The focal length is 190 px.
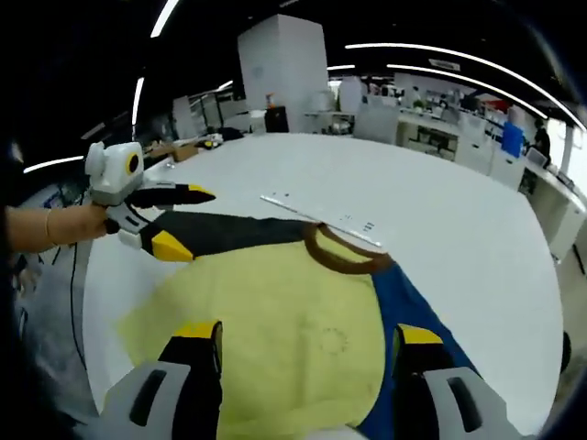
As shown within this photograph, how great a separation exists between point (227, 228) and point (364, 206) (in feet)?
0.893

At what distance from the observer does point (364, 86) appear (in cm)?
171.3

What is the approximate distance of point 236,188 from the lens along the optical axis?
1.656 ft

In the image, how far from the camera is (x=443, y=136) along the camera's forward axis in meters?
2.814

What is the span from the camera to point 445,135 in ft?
9.068

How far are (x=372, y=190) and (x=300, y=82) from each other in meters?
2.737

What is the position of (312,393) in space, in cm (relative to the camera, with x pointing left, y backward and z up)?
(-0.8, -13.9, -15.0)

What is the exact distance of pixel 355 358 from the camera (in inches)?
6.44

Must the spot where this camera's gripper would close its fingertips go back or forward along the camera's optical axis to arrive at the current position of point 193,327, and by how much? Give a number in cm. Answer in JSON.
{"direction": "back", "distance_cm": 4.3}

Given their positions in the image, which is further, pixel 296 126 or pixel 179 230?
pixel 296 126

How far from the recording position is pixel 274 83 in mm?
2134

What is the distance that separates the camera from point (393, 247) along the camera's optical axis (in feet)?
0.905

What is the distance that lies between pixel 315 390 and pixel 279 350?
0.059 metres

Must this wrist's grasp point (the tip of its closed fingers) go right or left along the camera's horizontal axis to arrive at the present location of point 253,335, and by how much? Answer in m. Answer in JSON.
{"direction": "left", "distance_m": 0.068}

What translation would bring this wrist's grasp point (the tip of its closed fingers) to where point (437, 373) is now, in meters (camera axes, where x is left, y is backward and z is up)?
(-0.044, 0.077, -0.002)

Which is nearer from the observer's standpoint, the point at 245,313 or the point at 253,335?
the point at 253,335

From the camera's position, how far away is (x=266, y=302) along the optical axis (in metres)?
0.228

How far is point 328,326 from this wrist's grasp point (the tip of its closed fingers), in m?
0.080

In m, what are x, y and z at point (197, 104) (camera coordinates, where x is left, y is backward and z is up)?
(3.040, -4.010, 3.775)

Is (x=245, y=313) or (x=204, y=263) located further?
(x=204, y=263)

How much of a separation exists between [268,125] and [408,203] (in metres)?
2.517

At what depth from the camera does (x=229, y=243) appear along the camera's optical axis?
318 mm

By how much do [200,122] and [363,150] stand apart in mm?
5707

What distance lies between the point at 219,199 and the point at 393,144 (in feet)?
4.599

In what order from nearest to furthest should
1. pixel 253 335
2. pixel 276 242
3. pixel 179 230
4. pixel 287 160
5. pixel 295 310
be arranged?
pixel 253 335 → pixel 295 310 → pixel 276 242 → pixel 179 230 → pixel 287 160

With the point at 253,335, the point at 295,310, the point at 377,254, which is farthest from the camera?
the point at 377,254

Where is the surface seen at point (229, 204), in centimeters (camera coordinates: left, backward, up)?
(17.6, -43.7, 7.3)
